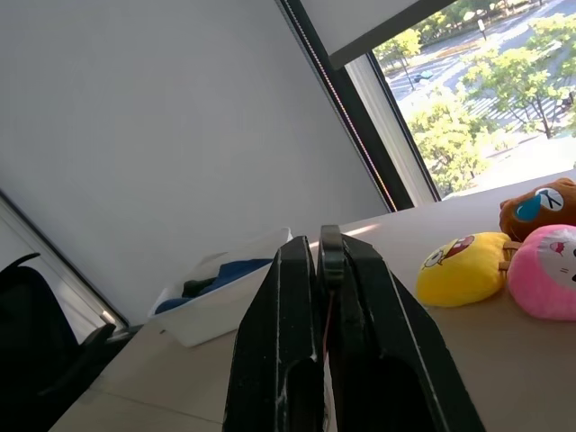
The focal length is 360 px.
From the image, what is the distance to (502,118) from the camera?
0.935 m

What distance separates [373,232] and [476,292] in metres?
0.278

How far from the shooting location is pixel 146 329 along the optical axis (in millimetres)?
741

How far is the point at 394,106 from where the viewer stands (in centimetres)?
79.5

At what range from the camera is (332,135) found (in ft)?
2.617

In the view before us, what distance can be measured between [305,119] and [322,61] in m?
0.131

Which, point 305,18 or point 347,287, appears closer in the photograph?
point 347,287

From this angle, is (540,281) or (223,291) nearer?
(540,281)

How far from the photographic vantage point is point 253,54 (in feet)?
2.614

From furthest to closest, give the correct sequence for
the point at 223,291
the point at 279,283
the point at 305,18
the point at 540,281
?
the point at 305,18, the point at 223,291, the point at 540,281, the point at 279,283

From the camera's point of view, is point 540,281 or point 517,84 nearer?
point 540,281

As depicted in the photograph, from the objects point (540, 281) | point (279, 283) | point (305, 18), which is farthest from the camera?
point (305, 18)

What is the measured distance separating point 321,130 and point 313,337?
775 millimetres

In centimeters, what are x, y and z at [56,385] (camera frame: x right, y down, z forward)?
(-54.3, 39.8, 83.0)

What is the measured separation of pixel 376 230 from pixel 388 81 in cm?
54.4

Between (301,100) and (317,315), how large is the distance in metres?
0.781

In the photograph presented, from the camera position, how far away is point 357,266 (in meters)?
0.076

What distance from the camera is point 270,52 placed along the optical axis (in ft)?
2.577

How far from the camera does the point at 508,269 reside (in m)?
0.277

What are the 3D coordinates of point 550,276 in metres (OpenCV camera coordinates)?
(0.179, 0.040, 0.239)

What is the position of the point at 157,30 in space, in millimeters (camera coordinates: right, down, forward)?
(-312, -454, 852)

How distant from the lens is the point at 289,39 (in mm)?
768
